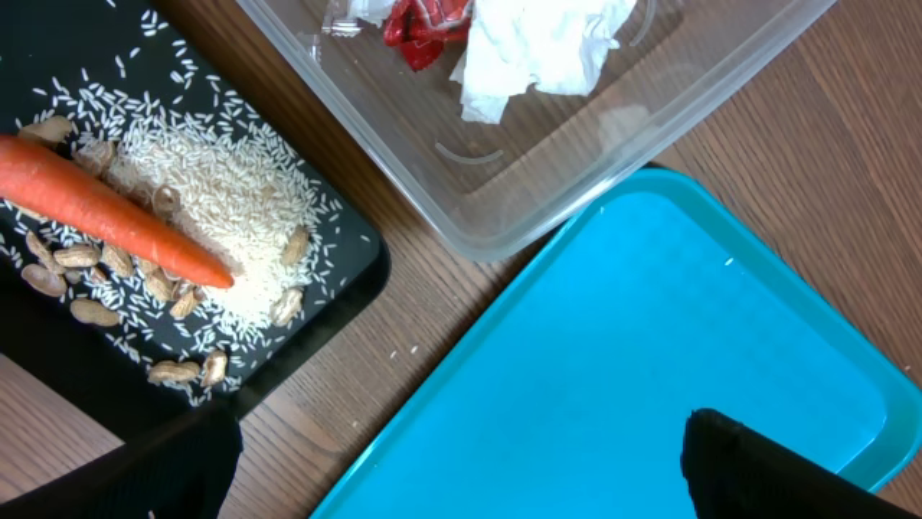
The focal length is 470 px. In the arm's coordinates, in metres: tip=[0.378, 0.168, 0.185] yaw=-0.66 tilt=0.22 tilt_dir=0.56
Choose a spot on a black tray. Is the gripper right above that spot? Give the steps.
Black tray: pixel (91, 30)
Where the gripper would land: (437, 239)
Offset right in the image ≈ -0.176 m
Offset up in the image ≈ 0.111 m
Image right, in the arm's axes = (cos(yaw), sin(yaw)) = (cos(-0.66), sin(-0.66)) = (0.790, -0.613)
Image up, in the arm's axes = (-sin(yaw), cos(yaw)) = (0.613, 0.790)
Move = offset right * image right + offset up * image up = -0.176 * (0.790, -0.613) + 0.111 * (0.613, 0.790) = (-0.071, 0.196) m
New position = tip + move = (0.378, 0.168) + (-0.071, 0.196) = (0.307, 0.364) m
Distance to move = sqrt((-0.071)^2 + 0.196^2) = 0.208 m
Lined up (within 0.02 m)? 0.208 >= 0.02, so no
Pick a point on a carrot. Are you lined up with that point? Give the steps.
Carrot: pixel (46, 185)
Where the gripper would land: (437, 239)
Offset right in the image ≈ -0.191 m
Offset up in the image ≈ 0.035 m
Image right, in the arm's axes = (cos(yaw), sin(yaw)) = (cos(-0.66), sin(-0.66)) = (0.790, -0.613)
Image up, in the arm's axes = (-sin(yaw), cos(yaw)) = (0.613, 0.790)
Move = offset right * image right + offset up * image up = -0.191 * (0.790, -0.613) + 0.035 * (0.613, 0.790) = (-0.129, 0.145) m
New position = tip + move = (0.378, 0.168) + (-0.129, 0.145) = (0.249, 0.313) m
Distance to move = sqrt((-0.129)^2 + 0.145^2) = 0.194 m
Lined up (within 0.02 m)? 0.194 >= 0.02, so no
